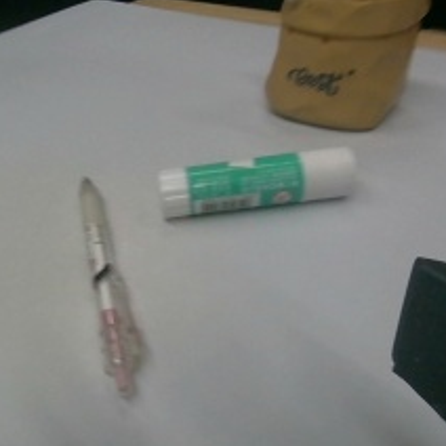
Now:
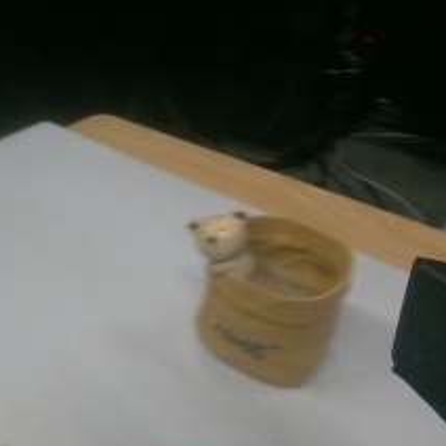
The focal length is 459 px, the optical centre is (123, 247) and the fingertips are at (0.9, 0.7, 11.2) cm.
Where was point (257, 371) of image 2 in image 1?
[329, 115]
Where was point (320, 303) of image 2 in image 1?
[403, 4]
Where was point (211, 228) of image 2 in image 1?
out of view
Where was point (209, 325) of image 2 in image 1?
[281, 77]
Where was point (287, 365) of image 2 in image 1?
[362, 96]
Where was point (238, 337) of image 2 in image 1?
[311, 75]
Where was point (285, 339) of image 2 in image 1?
[361, 60]
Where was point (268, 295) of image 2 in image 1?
[346, 4]
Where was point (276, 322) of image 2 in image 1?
[354, 38]
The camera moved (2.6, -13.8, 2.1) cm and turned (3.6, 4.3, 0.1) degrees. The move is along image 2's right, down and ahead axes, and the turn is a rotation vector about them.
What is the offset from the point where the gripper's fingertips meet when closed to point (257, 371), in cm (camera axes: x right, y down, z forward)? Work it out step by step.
In image 1: (329, 115)
Lens distortion: small
With the camera's turn undone = (329, 115) rotated by (-3.6, -4.3, -0.1) degrees = (286, 149)
Parallax in y = 149 − 371 = -222 px
Pixels from centre = 149 − 247 = -98 px
Depth = (focal length × move down − pixels from centre × move ahead) ÷ parallax = (459 × (-13.8) − (-98) × 2.1) ÷ (-222) = (-6334.2 − (-205.8)) ÷ (-222) = -6128.4 ÷ (-222) = 27.6 cm
Right of the camera = (x − centre x) × depth ÷ focal length = (257 − 123) × 27.6 ÷ 459 = 8.1 cm
Down from the camera = (y − centre y) × depth ÷ focal length = (371 − 247) × 27.6 ÷ 459 = 7.5 cm
Offset = (right, down, depth) − fingertips = (8.1, 7.5, 27.6) − (0.9, 0.7, 11.2) = (7.2, 6.8, 16.4) cm
Between the fingers? no
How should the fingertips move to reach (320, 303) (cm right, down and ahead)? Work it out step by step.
In image 1: (403, 4)
Lens distortion: small
With the camera's turn undone = (403, 4) rotated by (-3.6, -4.3, -0.1) degrees = (350, 48)
Parallax in y = 48 − 303 = -255 px
Pixels from centre = 48 − 247 = -199 px
Depth = (focal length × move down − pixels from centre × move ahead) ÷ parallax = (459 × (-13.8) − (-199) × 2.1) ÷ (-255) = (-6334.2 − (-417.9)) ÷ (-255) = -5916.3 ÷ (-255) = 23.2 cm
Right of the camera = (x − centre x) × depth ÷ focal length = (320 − 123) × 23.2 ÷ 459 = 10.0 cm
Down from the camera = (y − centre y) × depth ÷ focal length = (303 − 247) × 23.2 ÷ 459 = 2.8 cm
Offset = (right, down, depth) − fingertips = (10.0, 2.8, 23.2) − (0.9, 0.7, 11.2) = (9.1, 2.1, 12.0) cm
Between the fingers? no
